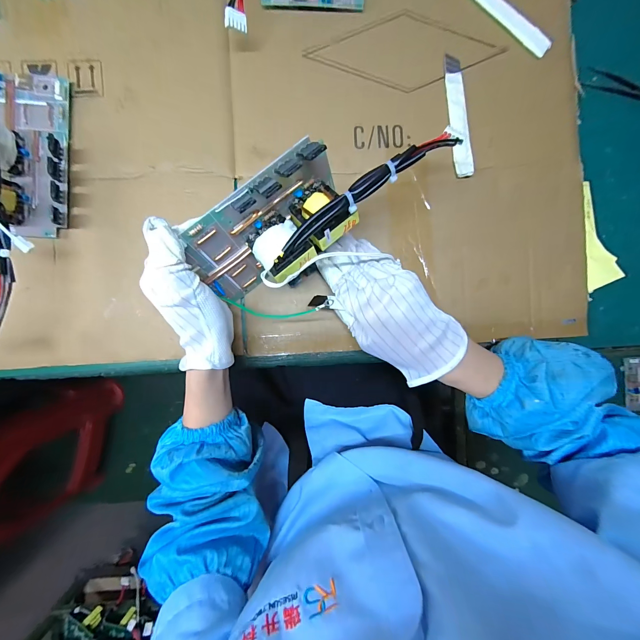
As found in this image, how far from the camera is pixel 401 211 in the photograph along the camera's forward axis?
1.135 ft

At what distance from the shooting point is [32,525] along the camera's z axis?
3.395ft

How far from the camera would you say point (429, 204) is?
34.5 cm

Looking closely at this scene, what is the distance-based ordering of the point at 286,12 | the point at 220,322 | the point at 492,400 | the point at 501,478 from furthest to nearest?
1. the point at 501,478
2. the point at 286,12
3. the point at 492,400
4. the point at 220,322

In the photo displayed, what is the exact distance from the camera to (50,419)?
789 millimetres

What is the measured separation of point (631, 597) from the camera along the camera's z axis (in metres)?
0.154

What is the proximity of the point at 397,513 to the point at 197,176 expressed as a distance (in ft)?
1.239

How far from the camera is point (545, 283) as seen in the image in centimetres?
34.9

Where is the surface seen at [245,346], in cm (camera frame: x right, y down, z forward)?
(-8.3, 2.9, 33.3)

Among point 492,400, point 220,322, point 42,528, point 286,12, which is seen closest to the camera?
point 220,322

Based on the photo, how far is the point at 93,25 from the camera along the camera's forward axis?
12.82 inches

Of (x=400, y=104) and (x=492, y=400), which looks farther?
(x=400, y=104)

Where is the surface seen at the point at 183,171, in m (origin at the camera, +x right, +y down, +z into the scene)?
(-0.148, -0.160, 0.324)

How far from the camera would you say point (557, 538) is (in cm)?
18.5

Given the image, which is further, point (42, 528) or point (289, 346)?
point (42, 528)

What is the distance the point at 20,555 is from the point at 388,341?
5.013ft

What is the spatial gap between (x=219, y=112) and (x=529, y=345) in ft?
1.349

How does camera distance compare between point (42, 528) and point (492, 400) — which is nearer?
point (492, 400)

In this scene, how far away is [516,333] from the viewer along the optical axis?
0.344m

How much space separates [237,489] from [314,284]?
22.1 centimetres

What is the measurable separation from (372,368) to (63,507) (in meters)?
1.393

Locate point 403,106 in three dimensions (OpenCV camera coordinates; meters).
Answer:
(0.096, -0.245, 0.343)

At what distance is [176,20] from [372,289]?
371 millimetres
